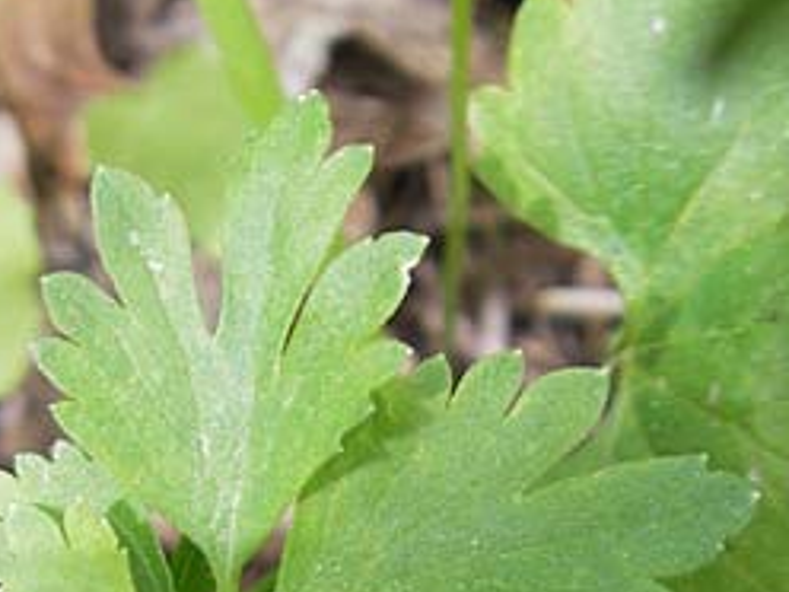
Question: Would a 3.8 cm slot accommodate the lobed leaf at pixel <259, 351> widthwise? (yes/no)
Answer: Yes.

